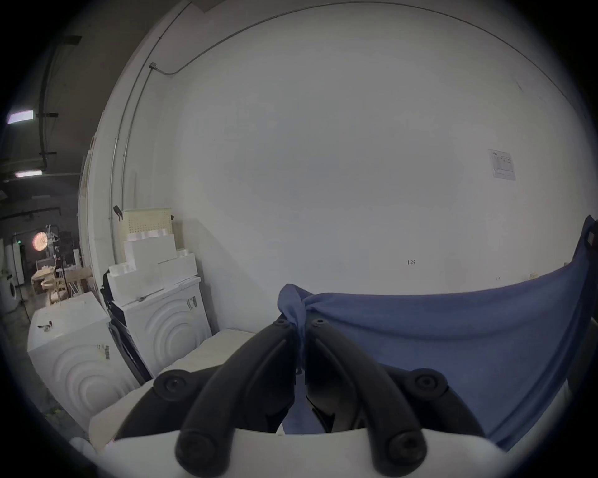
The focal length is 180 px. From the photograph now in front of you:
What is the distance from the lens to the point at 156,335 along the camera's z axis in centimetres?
66.3

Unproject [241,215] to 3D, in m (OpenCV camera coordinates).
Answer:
(-0.342, -0.146, 1.006)

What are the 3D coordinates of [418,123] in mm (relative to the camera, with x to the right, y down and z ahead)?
(594, -579, 621)

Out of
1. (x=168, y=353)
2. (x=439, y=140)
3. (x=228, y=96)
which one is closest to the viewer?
(x=439, y=140)

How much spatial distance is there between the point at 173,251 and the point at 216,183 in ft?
1.705

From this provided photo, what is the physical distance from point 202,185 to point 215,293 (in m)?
0.778

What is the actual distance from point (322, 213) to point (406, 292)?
58.1cm

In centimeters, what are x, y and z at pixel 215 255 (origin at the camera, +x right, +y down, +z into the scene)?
(-56.8, 10.6, 111.6)

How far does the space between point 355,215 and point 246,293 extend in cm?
79.7

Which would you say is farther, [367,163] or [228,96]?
[228,96]

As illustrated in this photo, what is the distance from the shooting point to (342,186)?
2.630ft

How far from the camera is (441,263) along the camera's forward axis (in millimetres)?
678

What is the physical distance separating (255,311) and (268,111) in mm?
1246

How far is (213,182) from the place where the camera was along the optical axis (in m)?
1.052

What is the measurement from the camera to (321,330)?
8.1 cm

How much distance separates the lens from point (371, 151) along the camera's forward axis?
73.3 centimetres

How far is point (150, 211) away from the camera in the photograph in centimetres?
88.2

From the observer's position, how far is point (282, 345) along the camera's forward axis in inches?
2.87

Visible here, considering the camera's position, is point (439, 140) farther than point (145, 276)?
No

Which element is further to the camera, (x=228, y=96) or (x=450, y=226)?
(x=228, y=96)

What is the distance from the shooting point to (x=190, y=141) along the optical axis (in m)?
1.098

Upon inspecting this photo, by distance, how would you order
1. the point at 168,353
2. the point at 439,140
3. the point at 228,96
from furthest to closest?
the point at 228,96
the point at 168,353
the point at 439,140

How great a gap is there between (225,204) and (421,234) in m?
1.104
